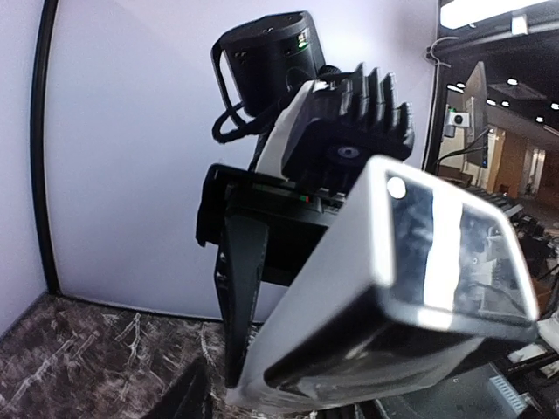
- farther item, the surface at (249, 205) vs the surface at (148, 271): The surface at (148, 271)
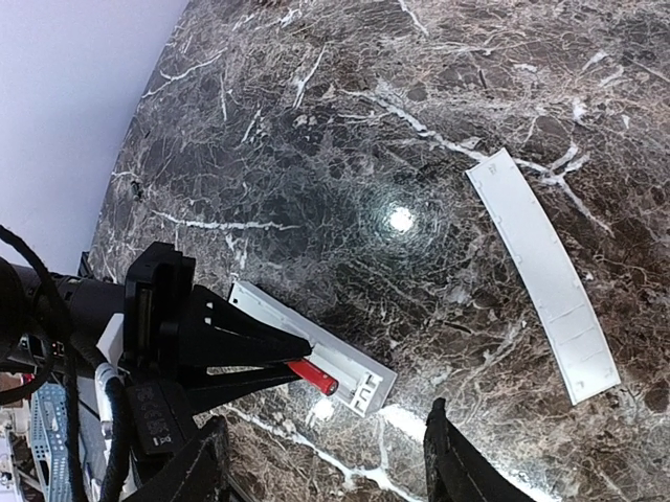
- farther item, the surface at (401, 338) vs the surface at (85, 241): The surface at (85, 241)
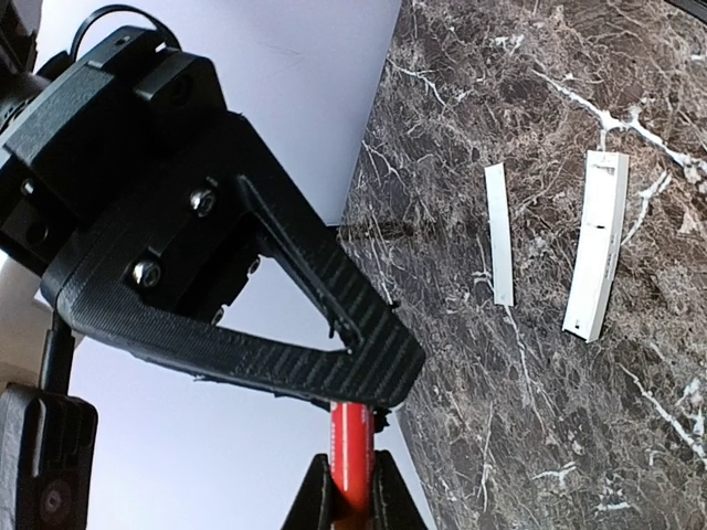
- farther item, the surface at (34, 184) vs the surface at (380, 263): The surface at (380, 263)
